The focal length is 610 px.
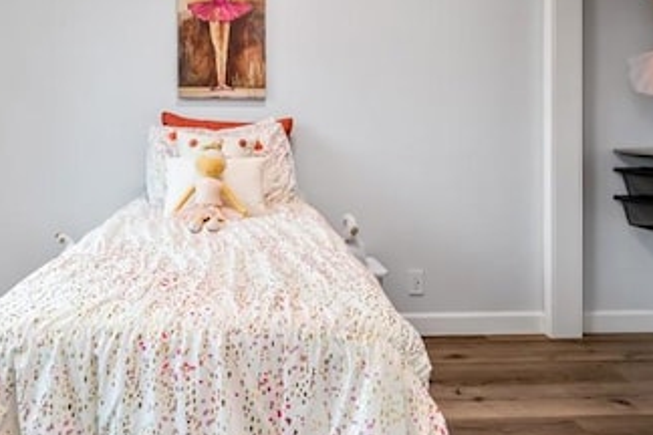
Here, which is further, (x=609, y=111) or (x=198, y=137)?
(x=609, y=111)

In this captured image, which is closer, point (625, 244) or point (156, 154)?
point (156, 154)

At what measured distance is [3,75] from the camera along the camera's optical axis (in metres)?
2.87

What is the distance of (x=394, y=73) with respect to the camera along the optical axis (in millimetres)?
3159

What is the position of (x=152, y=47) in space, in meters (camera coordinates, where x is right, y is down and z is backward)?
(-0.90, -0.87, -2.96)

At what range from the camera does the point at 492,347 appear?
3255 mm

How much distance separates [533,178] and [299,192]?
4.10 feet

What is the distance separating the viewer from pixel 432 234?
10.9 ft

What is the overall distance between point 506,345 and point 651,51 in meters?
1.70

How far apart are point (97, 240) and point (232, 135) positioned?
3.31 feet

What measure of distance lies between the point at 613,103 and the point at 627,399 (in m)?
1.50

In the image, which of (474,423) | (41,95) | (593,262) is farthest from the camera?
(593,262)

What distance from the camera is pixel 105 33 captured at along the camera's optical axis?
291cm

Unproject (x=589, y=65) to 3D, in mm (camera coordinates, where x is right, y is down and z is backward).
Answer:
(1363, -817, -3322)

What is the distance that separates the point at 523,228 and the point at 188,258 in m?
2.11

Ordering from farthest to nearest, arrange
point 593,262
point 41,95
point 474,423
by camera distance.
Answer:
point 593,262 > point 41,95 > point 474,423

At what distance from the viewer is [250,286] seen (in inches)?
64.1

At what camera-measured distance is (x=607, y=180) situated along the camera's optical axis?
3.43 m

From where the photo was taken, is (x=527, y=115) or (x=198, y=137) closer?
(x=198, y=137)

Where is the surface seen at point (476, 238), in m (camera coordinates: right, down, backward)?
(0.77, 0.09, -3.37)

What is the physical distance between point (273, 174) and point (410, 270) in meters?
0.95

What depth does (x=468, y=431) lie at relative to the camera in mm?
2371

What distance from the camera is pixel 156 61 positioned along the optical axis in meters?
2.98
